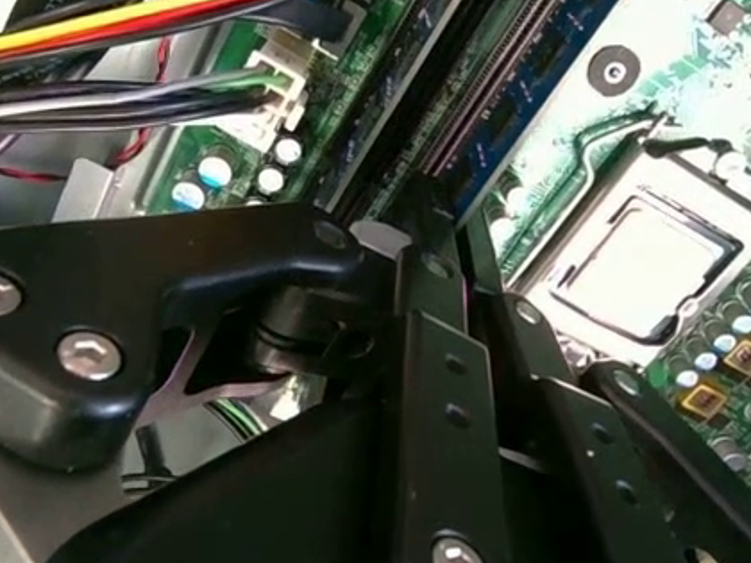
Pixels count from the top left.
1. Teleop here, how wide is the processor socket so I can set the jaws?
Probably around 5.4 centimeters.
